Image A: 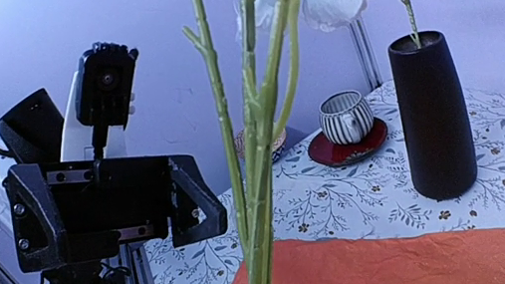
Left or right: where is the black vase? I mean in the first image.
right

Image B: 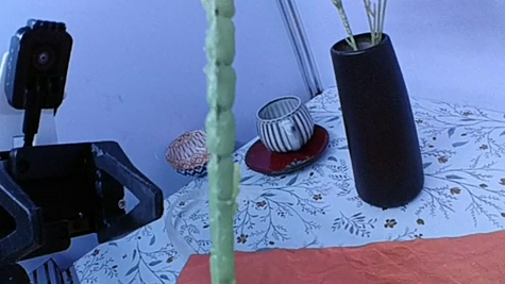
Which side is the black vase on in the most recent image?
right

